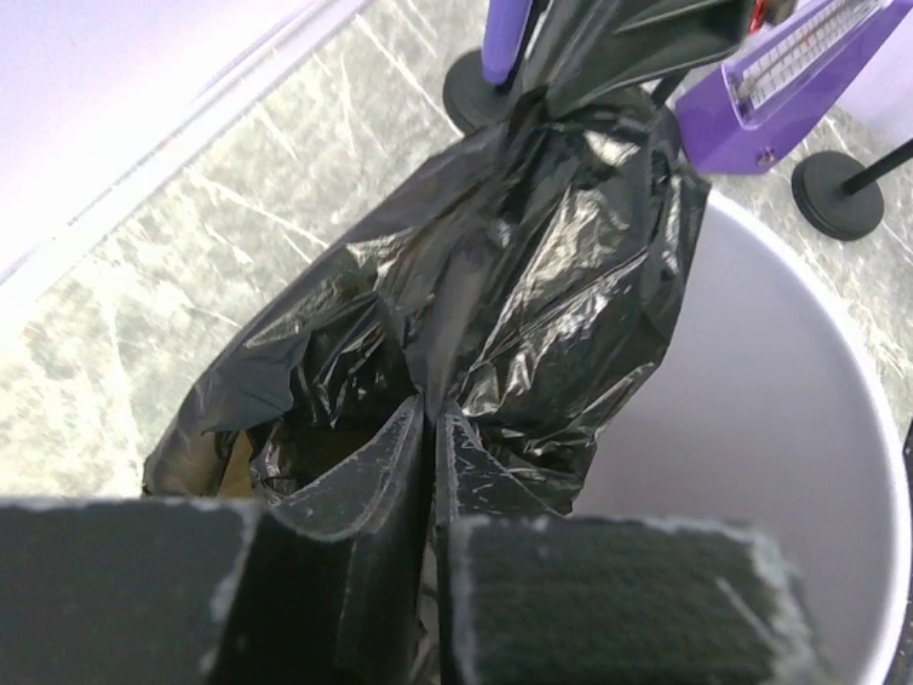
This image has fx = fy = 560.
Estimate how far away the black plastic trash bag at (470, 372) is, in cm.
22.1
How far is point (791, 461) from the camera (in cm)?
26.0
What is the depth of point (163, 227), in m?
0.462
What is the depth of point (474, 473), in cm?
9.4
